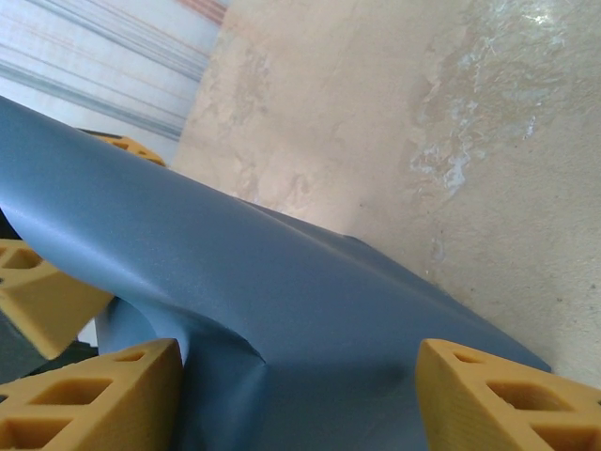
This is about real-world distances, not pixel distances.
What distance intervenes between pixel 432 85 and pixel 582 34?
8.0 centimetres

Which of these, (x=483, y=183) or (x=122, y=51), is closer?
(x=483, y=183)

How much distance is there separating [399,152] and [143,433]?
219mm

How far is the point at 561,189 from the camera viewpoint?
167 mm

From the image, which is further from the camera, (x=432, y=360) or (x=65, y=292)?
(x=65, y=292)

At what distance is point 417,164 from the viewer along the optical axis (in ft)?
0.766

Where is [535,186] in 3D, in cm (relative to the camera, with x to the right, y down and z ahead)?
(11.4, -1.8, 17.6)

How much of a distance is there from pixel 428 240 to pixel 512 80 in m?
0.096

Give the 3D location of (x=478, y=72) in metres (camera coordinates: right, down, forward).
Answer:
(0.105, -0.087, 0.213)

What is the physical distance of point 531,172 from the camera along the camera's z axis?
178mm

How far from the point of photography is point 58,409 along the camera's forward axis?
61 mm

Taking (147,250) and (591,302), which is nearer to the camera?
(147,250)

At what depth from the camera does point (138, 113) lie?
0.652m

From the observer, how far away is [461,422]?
70 millimetres

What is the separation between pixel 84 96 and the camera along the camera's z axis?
0.602 meters

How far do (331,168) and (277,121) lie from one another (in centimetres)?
11.9

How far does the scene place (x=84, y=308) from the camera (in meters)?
0.131

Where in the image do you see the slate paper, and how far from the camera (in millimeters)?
(310, 282), 96 millimeters
